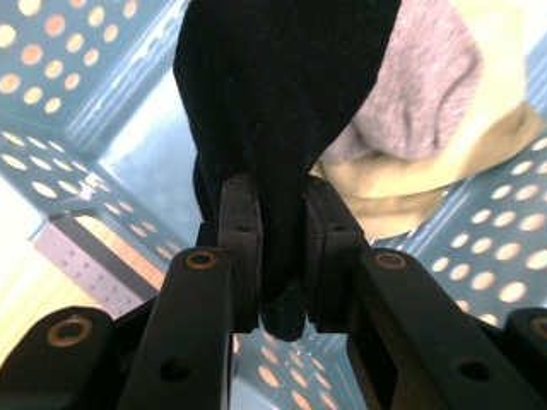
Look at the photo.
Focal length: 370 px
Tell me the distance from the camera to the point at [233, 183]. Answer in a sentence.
The depth is 10.6 cm.
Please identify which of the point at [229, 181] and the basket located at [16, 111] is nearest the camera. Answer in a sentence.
I'd say the point at [229, 181].
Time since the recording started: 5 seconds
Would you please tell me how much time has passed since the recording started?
5 seconds have passed since the recording started.
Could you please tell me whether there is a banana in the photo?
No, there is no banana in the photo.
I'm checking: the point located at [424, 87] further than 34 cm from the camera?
No.
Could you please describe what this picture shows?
A black gripper is holding a piece of black fabric above a light blue basket with round holes, which has pinkish-grey and pale yellow fabric in it.
